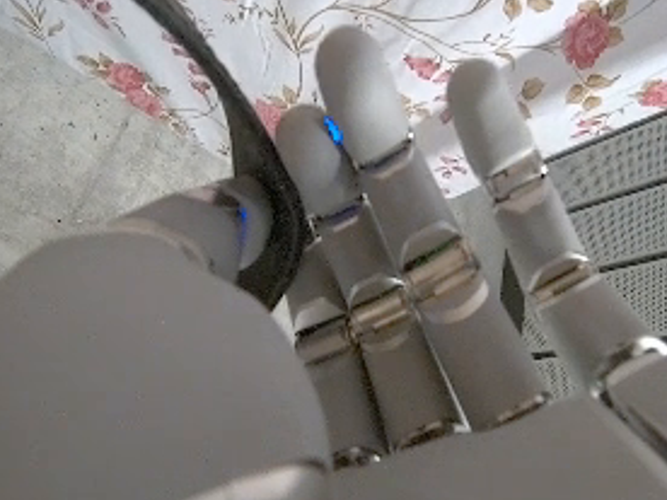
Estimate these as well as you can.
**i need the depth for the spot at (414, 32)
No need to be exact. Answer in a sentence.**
It's 0.54 meters away.

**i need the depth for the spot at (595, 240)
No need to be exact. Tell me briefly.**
1.36 meters, roughly.

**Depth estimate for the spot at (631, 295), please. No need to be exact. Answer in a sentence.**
I'd estimate 1.21 meters.

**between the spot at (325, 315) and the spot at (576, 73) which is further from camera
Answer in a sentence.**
The spot at (576, 73) is more distant.

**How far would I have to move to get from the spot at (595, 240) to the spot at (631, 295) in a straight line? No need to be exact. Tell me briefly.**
0.20 meters or so.

